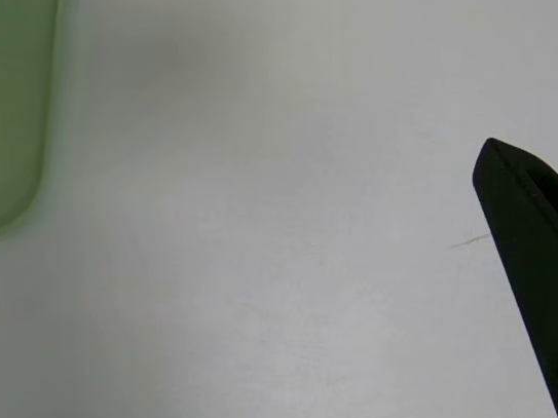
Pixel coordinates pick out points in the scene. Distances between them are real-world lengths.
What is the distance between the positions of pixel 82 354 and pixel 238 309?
3.04 inches

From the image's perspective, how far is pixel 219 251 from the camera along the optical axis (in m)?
0.314

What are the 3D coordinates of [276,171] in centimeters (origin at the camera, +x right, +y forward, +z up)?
(-0.2, 31.4, 1.8)

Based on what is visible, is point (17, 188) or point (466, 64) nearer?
point (17, 188)

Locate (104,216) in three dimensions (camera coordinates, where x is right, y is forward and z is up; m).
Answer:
(-0.082, 0.305, -0.003)

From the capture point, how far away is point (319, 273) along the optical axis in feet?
1.053

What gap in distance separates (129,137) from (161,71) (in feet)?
0.111

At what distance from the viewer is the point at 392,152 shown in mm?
321

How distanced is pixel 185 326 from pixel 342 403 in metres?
0.083

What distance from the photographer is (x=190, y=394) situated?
317 millimetres

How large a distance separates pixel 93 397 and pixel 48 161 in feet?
0.377

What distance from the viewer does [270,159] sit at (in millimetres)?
314

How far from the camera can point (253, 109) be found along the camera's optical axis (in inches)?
12.23

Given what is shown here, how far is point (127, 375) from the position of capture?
1.024 ft

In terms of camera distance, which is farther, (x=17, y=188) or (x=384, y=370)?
(x=384, y=370)

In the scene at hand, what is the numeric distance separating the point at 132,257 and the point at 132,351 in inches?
1.78

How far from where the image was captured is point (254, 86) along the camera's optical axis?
12.20 inches

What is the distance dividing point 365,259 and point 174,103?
11.5 cm

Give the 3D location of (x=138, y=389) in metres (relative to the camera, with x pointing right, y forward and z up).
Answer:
(-0.067, 0.313, -0.086)

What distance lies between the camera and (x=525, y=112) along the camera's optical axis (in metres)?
0.328
